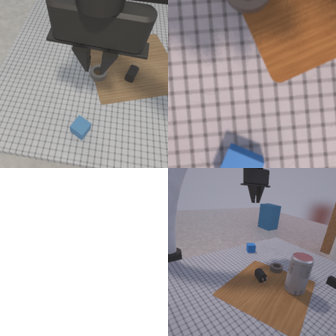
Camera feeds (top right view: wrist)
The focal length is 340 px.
(1) Are the camera and pixel (223,77) separated by more than 90 centimetres?
Solution: No.
(2) What is the distance between the camera and pixel (310,5) in centimetres?
Solution: ~36.2 centimetres.
(3) What's the camera depth reading for pixel (235,97) in centimetres?
Solution: ~36.1 centimetres.
(4) What's the z-distance of pixel (204,7) from the camera in centimetres?
Solution: ~36.3 centimetres.
(5) In this photo, does pixel (282,107) lie less than 70 centimetres from the point the shot was taken from?
Solution: Yes.
(6) If you stretched a string from pixel (204,7) straight to pixel (310,5), how long would it be in centimetres?
Solution: ~11.2 centimetres.
